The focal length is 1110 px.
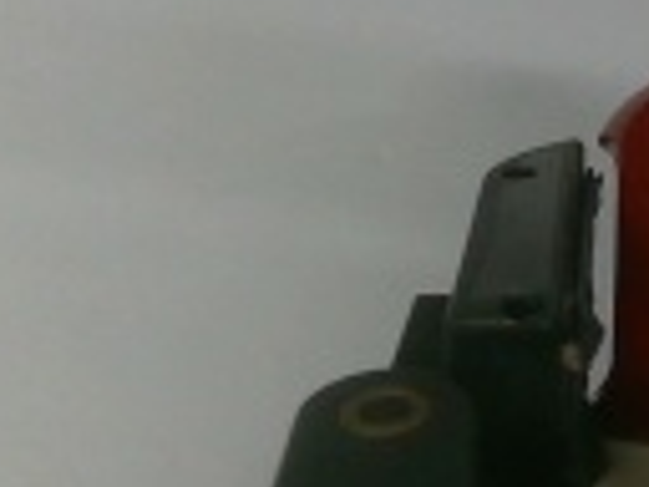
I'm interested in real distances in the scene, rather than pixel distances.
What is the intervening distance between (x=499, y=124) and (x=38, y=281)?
6.7 cm

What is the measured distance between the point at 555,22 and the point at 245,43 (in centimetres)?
4.6

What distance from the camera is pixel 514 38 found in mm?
162

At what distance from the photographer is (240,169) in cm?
16.5

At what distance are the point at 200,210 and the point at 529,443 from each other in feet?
0.306

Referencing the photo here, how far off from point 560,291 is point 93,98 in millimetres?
109

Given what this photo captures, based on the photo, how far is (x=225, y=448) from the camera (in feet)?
0.501

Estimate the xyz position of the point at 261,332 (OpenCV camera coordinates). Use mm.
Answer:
(-8, 12, 156)

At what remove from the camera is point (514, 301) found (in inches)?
3.12

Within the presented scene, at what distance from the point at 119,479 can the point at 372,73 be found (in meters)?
0.065

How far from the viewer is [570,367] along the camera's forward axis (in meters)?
0.077

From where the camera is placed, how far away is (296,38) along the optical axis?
0.170 metres

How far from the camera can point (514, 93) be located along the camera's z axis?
6.28 inches

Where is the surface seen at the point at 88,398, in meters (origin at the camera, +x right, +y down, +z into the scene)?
(-0.030, 0.020, 0.159)

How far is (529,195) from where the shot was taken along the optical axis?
9.3 cm

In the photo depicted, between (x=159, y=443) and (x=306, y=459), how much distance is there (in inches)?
3.47

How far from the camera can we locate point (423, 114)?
0.530 feet

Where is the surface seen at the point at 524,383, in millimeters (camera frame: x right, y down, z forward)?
(14, 10, 77)
